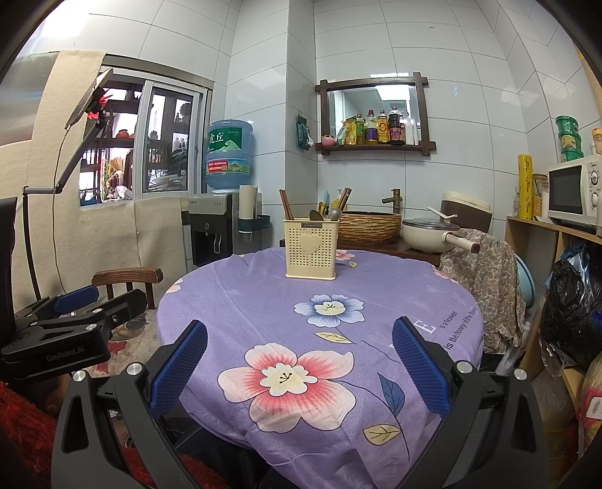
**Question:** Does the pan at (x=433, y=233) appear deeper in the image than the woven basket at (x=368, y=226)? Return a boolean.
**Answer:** false

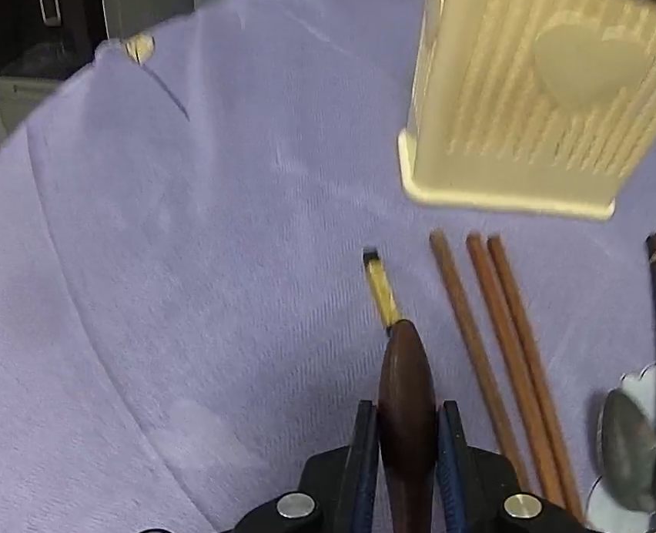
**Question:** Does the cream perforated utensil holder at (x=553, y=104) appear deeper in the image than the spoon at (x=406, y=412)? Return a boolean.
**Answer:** true

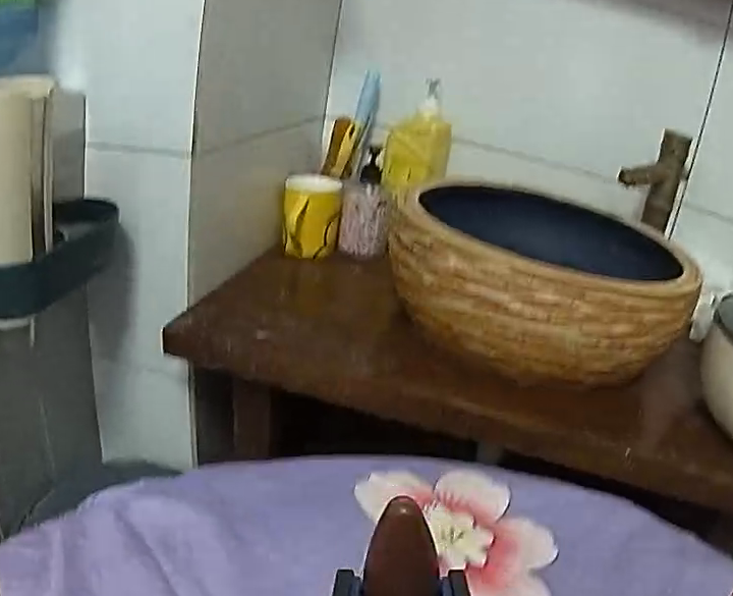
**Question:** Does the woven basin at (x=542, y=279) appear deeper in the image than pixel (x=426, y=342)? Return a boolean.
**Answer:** false

